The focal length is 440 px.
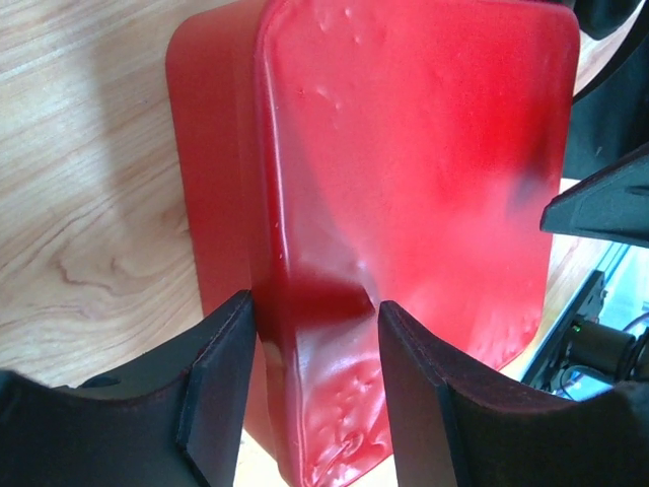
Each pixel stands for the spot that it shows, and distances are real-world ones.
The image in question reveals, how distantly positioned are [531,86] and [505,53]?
2.7 centimetres

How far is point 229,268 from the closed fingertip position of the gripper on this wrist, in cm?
3.3

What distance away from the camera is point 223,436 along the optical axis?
3.94 inches

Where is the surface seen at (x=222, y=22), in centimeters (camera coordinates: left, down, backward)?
(2.9, -6.2, -12.3)

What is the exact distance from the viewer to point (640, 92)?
0.797 feet

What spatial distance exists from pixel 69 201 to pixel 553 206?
192 mm

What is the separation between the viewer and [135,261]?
166 mm

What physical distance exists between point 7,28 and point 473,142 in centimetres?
15.7

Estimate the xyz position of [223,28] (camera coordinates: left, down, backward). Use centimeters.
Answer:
(2.8, -6.0, -12.1)

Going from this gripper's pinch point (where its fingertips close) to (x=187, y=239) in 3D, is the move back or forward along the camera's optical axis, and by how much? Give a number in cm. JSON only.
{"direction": "forward", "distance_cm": 2.9}

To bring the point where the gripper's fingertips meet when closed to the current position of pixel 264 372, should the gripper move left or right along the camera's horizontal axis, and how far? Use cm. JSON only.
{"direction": "left", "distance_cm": 1.8}

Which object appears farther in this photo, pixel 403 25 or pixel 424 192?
pixel 424 192

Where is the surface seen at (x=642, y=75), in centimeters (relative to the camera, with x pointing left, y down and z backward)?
(-17.3, -9.2, -23.9)

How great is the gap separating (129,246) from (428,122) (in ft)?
0.385

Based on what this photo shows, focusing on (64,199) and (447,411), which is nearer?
(447,411)

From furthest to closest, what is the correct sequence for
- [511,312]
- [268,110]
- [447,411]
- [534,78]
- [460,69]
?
[511,312], [534,78], [460,69], [268,110], [447,411]

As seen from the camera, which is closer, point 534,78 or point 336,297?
point 336,297

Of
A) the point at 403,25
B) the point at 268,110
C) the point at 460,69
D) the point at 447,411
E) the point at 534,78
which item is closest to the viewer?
the point at 447,411

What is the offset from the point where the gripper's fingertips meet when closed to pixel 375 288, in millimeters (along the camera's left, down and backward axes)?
(-20, -4, -3)

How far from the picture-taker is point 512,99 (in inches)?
7.04

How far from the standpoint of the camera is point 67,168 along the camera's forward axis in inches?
5.65

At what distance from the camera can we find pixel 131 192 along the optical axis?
159 mm

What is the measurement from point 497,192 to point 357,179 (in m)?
0.083

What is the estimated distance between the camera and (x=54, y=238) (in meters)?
0.145

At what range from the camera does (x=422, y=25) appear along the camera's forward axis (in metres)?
0.137

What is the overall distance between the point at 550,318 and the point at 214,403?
485 millimetres

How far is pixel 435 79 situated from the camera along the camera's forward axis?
0.147 metres
